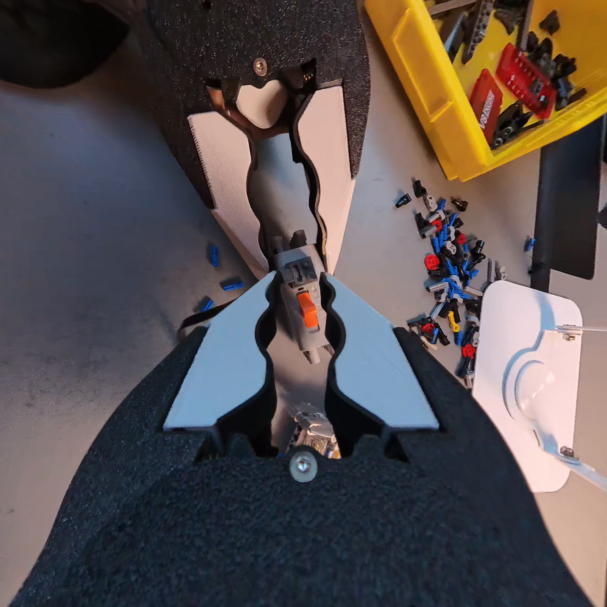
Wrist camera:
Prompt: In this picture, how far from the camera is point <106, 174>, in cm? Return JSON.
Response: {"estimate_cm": 18.0}

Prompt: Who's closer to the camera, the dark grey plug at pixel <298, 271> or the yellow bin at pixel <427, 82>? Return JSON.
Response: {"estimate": "dark grey plug"}

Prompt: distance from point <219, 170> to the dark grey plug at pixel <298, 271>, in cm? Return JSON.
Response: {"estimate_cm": 6.7}

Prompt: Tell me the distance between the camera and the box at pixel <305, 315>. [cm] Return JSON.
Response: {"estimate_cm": 15.2}

